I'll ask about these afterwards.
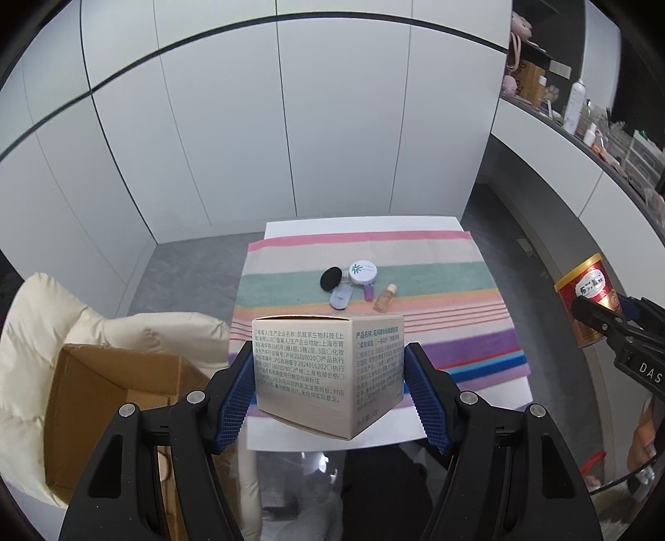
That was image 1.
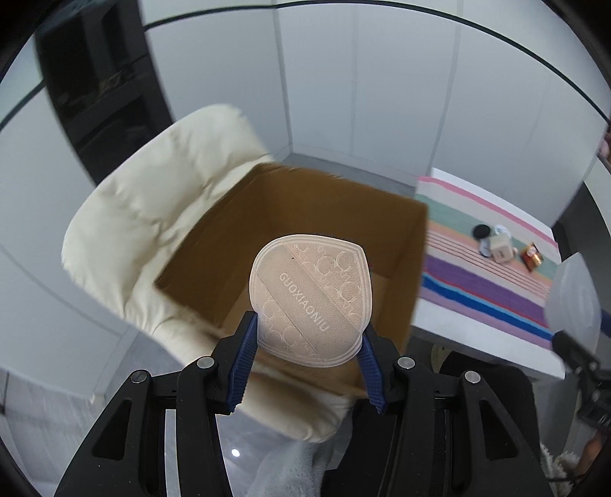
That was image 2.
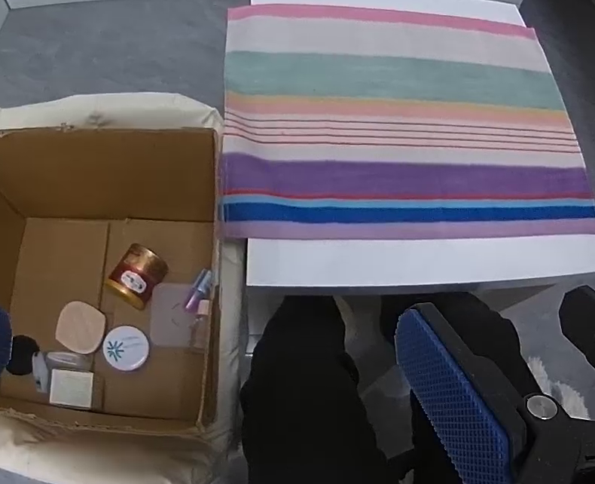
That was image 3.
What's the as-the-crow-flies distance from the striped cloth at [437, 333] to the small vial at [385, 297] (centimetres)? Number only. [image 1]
12.6

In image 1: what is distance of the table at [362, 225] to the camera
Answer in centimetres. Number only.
65.3

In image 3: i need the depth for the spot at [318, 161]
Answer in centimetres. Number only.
62.1

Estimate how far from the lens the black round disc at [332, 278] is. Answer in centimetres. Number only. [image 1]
52.0

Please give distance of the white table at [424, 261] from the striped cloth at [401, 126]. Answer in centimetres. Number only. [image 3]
20.3

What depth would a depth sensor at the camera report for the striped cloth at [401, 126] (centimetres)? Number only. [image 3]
65.5

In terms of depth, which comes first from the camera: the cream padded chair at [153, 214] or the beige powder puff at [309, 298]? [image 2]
beige powder puff

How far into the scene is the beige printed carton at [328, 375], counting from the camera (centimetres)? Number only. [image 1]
8.1

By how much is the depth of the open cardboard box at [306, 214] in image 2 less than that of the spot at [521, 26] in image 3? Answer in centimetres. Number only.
32.2

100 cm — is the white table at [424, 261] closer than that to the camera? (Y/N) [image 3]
Y

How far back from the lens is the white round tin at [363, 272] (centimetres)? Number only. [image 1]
51.3

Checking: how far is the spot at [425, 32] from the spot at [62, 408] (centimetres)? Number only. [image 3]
78.7

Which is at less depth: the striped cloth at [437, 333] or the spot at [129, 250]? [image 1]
striped cloth at [437, 333]

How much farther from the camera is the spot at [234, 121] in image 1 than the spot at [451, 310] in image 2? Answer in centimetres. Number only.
43.4

